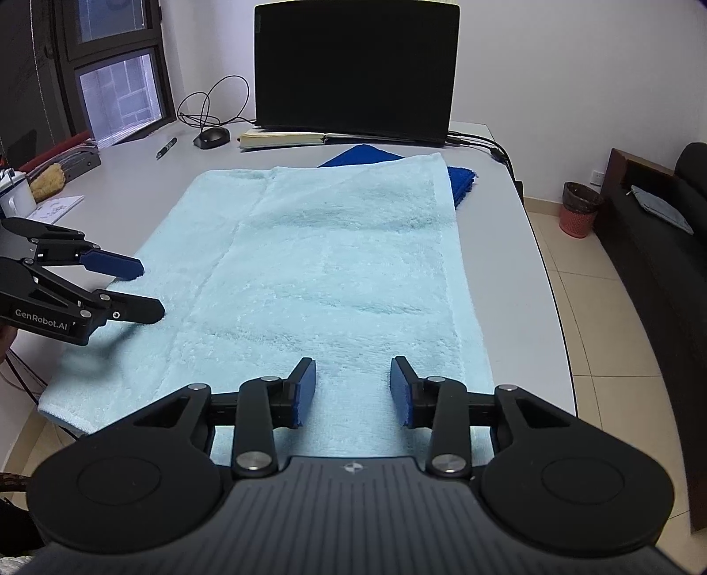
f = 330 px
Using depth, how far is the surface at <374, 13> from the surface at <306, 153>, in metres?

approx 0.237 m

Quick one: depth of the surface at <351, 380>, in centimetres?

I'd estimate 15.2 cm.

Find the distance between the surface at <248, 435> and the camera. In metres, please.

The surface at <248, 435> sits about 0.066 m away.

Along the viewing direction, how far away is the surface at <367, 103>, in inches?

The surface at <367, 103> sits about 17.2 in away.

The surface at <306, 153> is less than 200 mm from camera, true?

no

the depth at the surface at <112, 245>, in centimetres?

About 30.2 cm from the camera.

